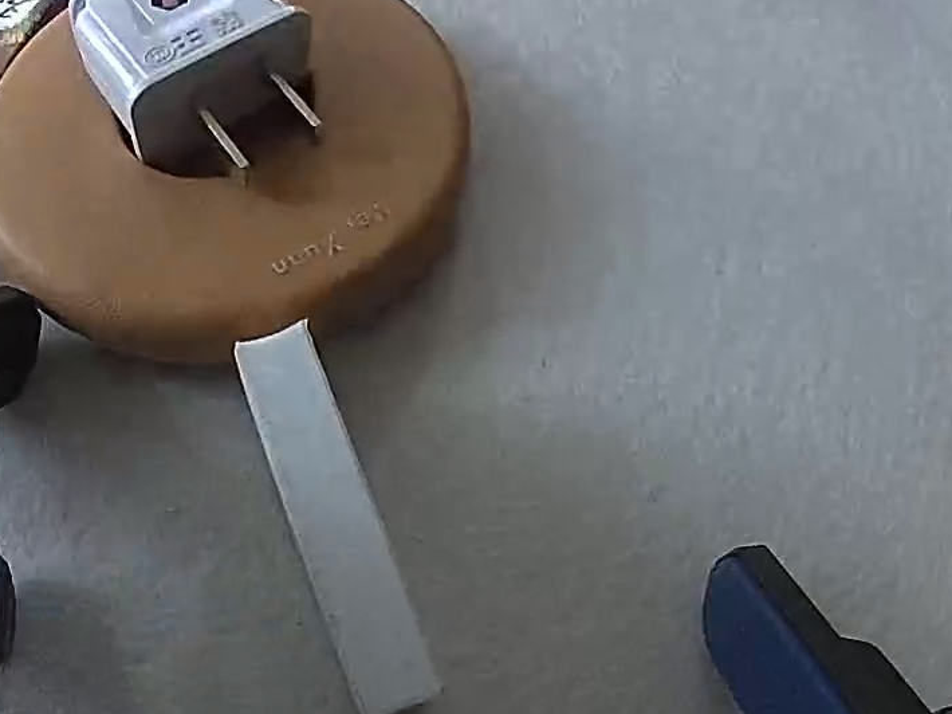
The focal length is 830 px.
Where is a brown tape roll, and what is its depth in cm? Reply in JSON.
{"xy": [157, 265], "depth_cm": 11.6}
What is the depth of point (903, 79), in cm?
16.1
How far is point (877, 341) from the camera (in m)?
0.13
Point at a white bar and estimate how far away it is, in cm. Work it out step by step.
Pixel: (321, 483)
Endpoints: (293, 537), (376, 508)
Span in the image = sqrt((376 - 293)**2 + (537 - 508)**2) = 88 px
Physical span ~ 1.0 cm
Distance from the camera = focal length * physical span / span in the image = 830 * 1.0 / 88 = 9.4 cm
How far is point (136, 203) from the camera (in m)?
0.12
